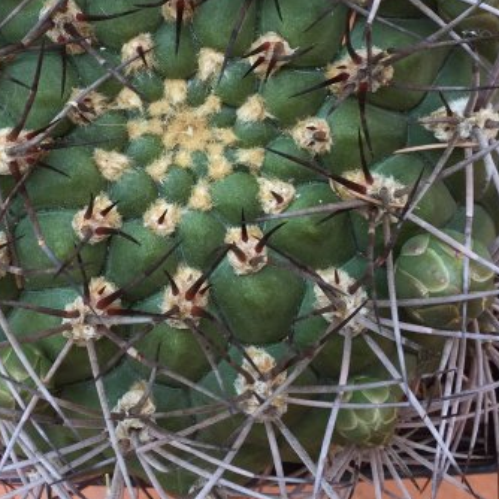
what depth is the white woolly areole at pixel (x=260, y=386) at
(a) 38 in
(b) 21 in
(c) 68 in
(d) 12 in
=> d
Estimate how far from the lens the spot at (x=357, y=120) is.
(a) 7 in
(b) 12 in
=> b
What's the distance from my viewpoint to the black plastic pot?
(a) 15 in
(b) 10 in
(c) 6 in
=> a
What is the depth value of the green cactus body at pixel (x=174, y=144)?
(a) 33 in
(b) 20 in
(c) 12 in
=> c
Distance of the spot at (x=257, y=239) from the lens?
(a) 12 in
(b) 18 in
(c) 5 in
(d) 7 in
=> a
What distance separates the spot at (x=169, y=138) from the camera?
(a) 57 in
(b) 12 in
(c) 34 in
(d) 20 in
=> b
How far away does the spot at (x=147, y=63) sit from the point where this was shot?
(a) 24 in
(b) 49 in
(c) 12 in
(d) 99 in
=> c
